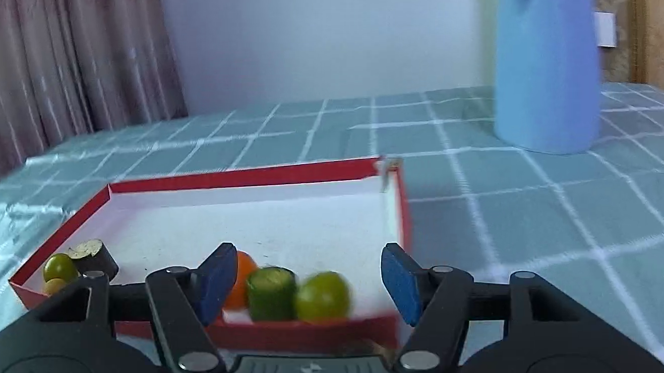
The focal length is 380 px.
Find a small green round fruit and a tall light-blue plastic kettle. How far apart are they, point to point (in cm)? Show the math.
Small green round fruit: at (321, 296), depth ≈ 20.7 cm
Tall light-blue plastic kettle: at (546, 52), depth ≈ 34.5 cm
Difference in the image plane ≈ 32.2 cm
Depth difference = 34.5 − 20.7 = 13.8 cm
Straight-line distance = √(difference in the image plane² + depth difference²) = √(32.2² + 13.8²) = 35.0 cm
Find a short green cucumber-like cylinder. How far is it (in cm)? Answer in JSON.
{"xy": [270, 293], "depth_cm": 21.6}
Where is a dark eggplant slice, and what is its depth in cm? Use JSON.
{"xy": [94, 256], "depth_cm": 26.9}
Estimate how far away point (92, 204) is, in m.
0.367
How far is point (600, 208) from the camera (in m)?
0.262
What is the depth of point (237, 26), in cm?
125.1
